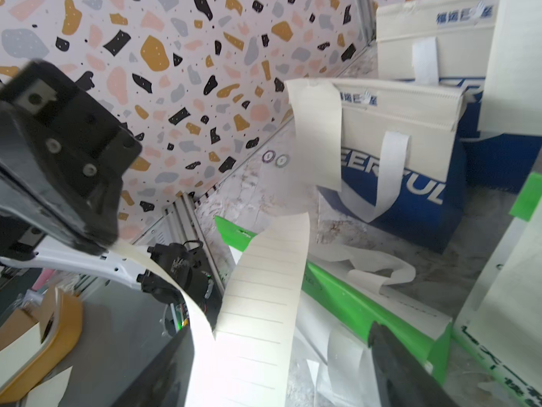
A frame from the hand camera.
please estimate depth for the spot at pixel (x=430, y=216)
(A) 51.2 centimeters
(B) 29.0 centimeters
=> B
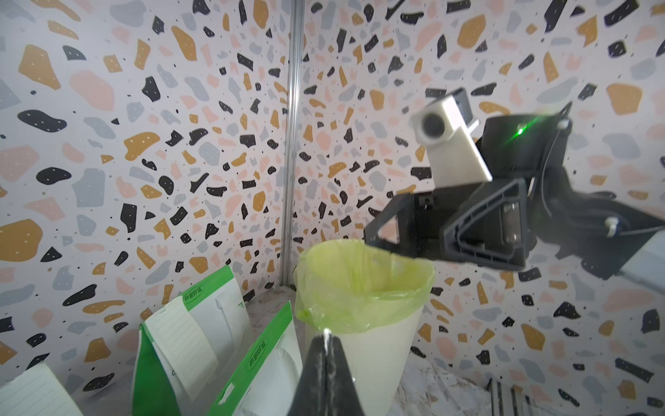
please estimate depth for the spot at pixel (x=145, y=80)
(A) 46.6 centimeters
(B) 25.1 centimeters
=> A
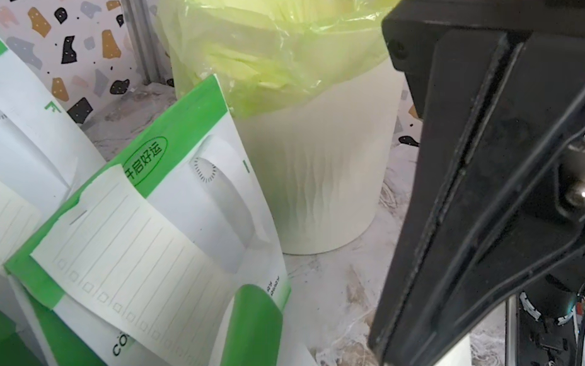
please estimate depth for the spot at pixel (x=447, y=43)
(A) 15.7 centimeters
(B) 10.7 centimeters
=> B
